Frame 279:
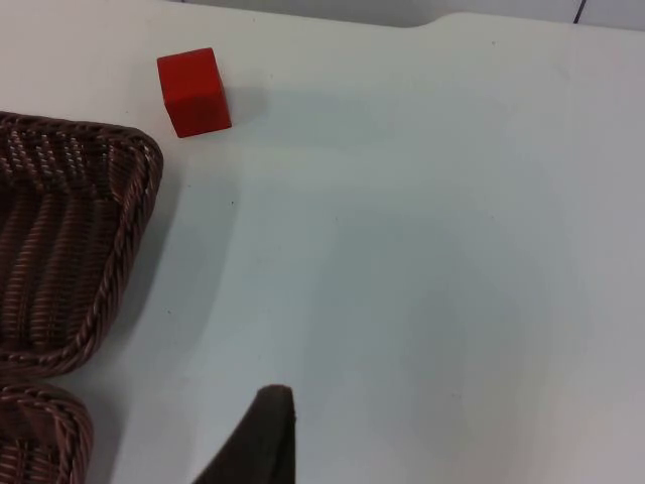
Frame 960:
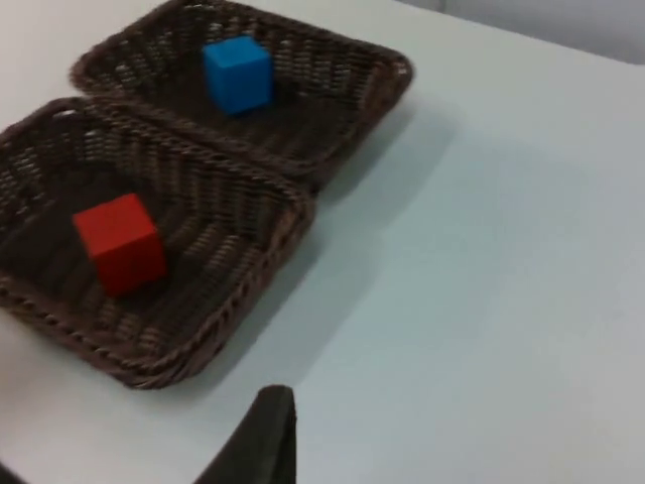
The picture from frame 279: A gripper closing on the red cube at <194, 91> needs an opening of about 2 inches.
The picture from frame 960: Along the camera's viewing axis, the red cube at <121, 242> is 17 inches out.
